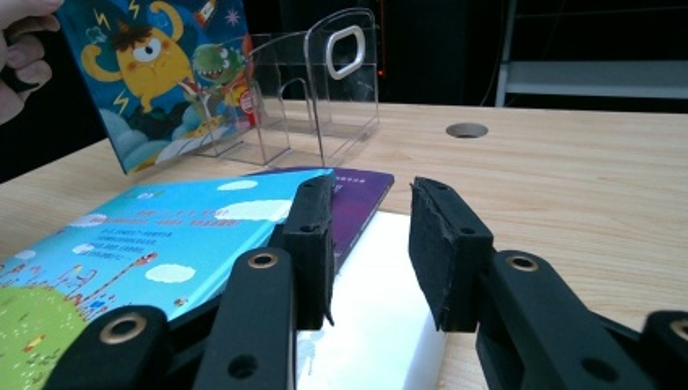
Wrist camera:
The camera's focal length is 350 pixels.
Prompt: Please report the distance between the lens and the point at (x=317, y=28). (in mm) Roughly is fine.
Response: 308 millimeters

Prompt: is the point at (x=523, y=155) more distant from the lens than the point at (x=623, y=246)
(Y/N)
Response: Y

Prompt: I want to know how far the point at (x=38, y=298) is from the camera. (in mm) Roughly is fine.
Response: 211 millimeters

Prompt: How much is the distance from the point at (x=317, y=28) to the point at (x=38, y=298) (mm)? Roughly is fine.
Response: 280 millimeters

